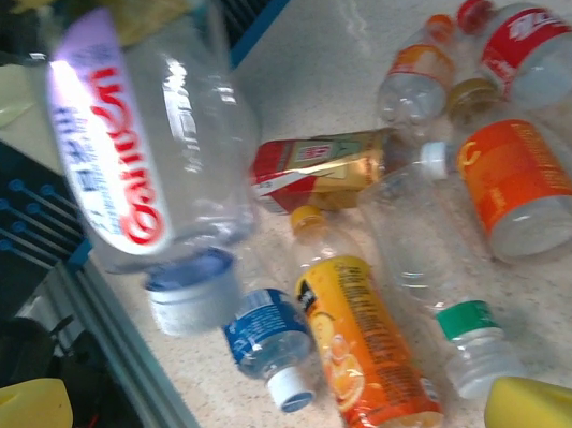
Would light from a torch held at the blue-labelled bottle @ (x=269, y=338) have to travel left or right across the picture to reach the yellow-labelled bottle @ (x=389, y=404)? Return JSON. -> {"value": "right"}
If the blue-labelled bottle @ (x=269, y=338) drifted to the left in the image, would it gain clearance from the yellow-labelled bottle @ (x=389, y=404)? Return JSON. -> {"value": "yes"}
